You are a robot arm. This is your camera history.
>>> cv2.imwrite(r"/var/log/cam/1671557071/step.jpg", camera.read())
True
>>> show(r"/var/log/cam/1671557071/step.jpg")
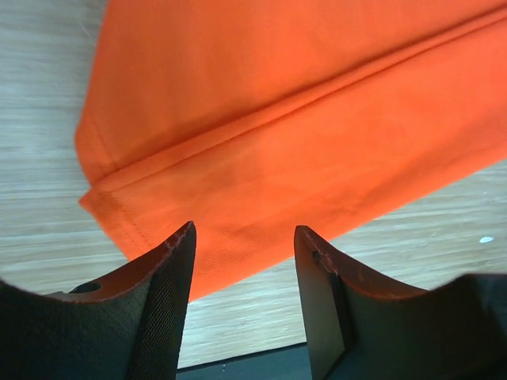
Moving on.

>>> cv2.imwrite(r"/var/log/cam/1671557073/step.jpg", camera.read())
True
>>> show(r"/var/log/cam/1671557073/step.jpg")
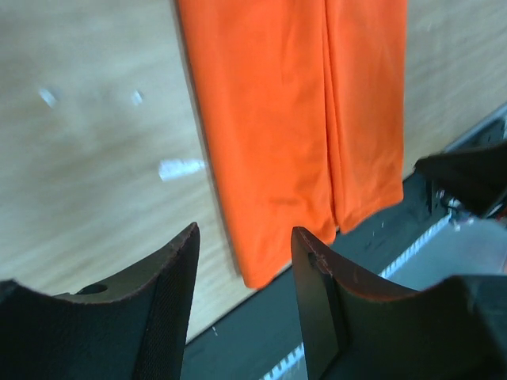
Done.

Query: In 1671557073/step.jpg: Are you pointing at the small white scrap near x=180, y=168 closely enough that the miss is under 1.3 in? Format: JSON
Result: {"result": false}
